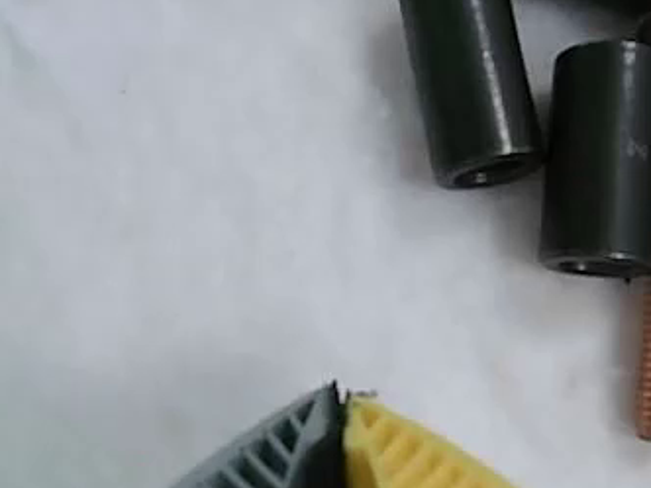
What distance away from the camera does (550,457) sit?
147mm

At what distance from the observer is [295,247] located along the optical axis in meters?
0.162

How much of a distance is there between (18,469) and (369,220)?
77mm

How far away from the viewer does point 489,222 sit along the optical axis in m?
0.156

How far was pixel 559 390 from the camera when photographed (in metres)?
0.149

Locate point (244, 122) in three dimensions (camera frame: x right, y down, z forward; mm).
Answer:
(-15, -23, 168)

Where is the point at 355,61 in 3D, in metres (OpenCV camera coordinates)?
(0.006, -0.034, 0.167)

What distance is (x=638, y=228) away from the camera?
0.137m

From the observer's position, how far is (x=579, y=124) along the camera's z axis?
14.1cm

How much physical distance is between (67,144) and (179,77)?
0.082ft

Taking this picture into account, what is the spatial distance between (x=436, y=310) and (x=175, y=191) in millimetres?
54

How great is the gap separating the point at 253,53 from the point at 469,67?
0.045m

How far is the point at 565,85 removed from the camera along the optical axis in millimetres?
144

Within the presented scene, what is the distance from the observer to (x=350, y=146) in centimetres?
16.4

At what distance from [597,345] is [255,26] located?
8.7cm

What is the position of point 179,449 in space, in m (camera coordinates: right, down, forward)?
(-0.026, 0.036, 0.158)

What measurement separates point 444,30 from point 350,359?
59mm

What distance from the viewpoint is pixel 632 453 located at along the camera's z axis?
0.146 meters
